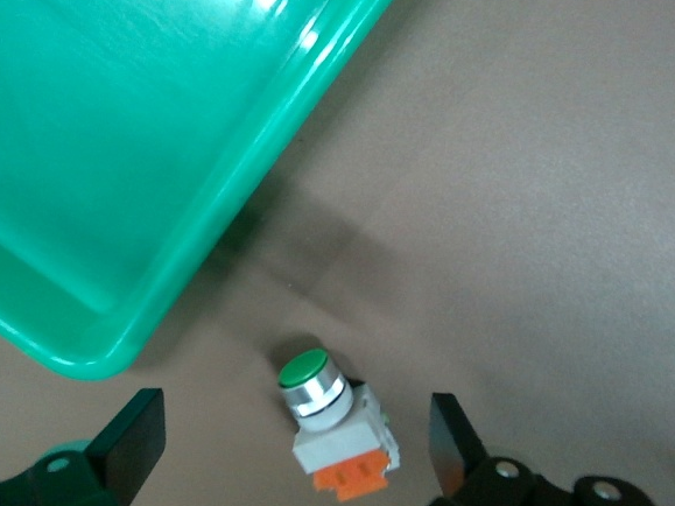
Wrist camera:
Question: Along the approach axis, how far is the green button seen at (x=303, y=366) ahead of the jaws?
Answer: ~0.034m

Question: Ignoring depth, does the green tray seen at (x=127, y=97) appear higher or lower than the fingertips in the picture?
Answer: Higher

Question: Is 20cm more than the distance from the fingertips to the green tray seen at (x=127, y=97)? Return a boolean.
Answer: True

